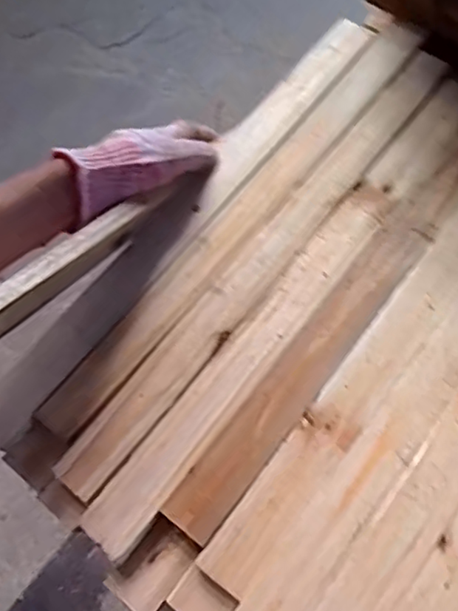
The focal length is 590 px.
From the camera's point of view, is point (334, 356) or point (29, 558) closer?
point (334, 356)

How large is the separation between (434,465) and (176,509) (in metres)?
0.185

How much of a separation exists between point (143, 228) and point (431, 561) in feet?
1.105

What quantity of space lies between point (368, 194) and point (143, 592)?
35.7cm

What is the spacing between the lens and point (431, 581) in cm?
37.4

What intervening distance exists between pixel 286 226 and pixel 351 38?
0.211 metres

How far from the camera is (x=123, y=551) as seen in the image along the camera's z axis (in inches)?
16.20

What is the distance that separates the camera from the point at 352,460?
0.415 metres

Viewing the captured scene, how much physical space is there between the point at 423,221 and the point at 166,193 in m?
0.216

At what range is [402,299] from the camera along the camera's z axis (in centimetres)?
45.5

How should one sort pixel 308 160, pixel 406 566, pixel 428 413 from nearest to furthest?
pixel 406 566
pixel 428 413
pixel 308 160

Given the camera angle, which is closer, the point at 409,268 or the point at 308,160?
the point at 409,268

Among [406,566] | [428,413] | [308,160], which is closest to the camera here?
[406,566]

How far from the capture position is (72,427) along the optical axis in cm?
45.0

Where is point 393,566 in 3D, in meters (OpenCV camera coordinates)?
(0.110, 0.174, 0.380)

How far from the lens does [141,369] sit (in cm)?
46.2

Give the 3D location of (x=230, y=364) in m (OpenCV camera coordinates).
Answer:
(0.002, 0.045, 0.455)

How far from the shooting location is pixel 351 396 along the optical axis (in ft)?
1.418

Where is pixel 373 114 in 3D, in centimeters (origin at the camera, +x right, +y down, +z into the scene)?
(13.3, -17.5, 53.0)

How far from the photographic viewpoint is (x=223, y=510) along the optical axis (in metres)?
0.410

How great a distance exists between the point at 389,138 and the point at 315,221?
4.22 inches

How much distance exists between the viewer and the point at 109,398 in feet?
1.499

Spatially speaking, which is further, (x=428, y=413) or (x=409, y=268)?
(x=409, y=268)
